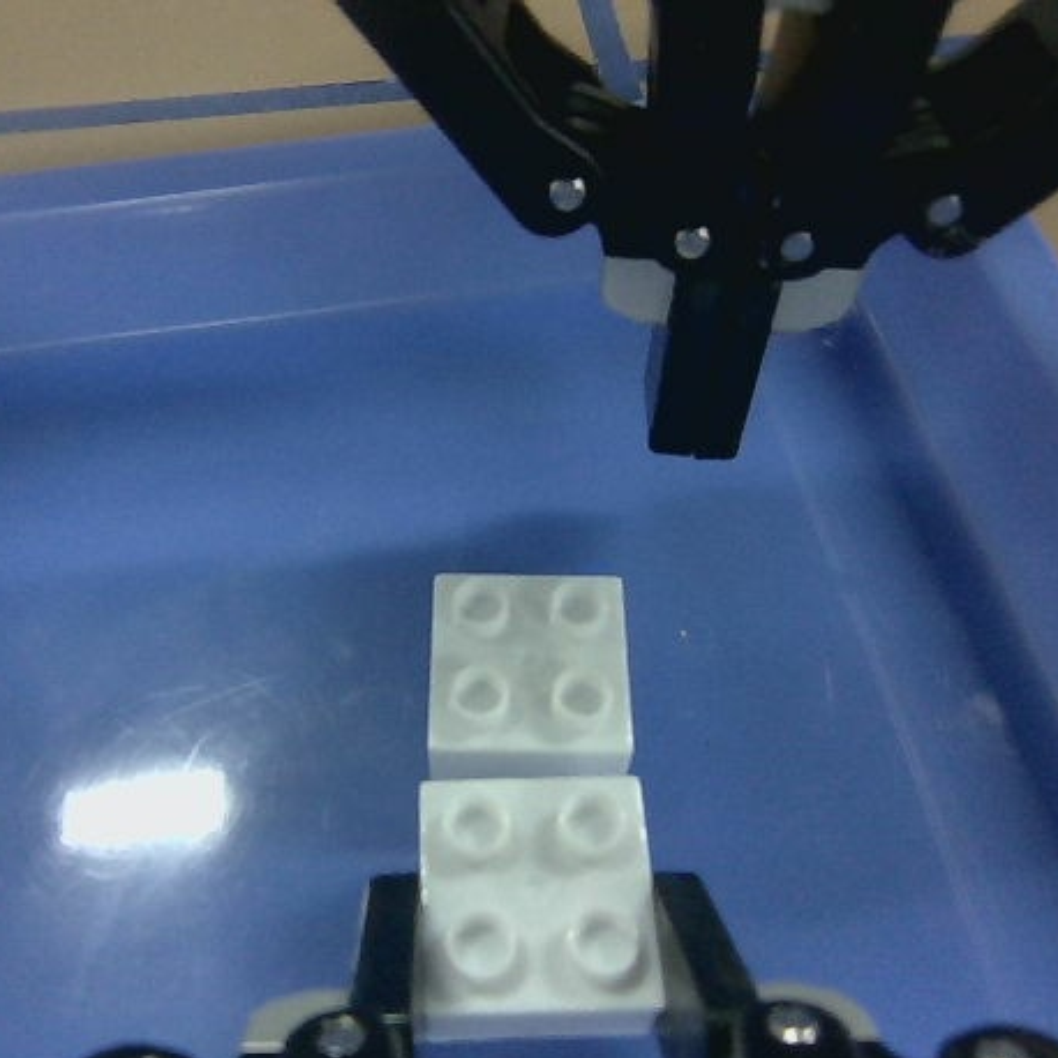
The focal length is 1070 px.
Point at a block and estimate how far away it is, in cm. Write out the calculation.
Location: (534, 945)
Endpoints: (533, 780), (539, 1036)
Apparent span = sqrt((539 - 533)^2 + (1036 - 780)^2) = 256 px
Real span ≈ 3.3 cm
Depth = focal length * real span / apparent span = 1070 * 3.3 / 256 = 13.8 cm
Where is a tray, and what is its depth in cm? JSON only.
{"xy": [105, 463], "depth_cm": 22.5}
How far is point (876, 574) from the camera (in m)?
0.208
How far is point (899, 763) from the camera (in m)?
0.187
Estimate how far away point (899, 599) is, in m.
0.205
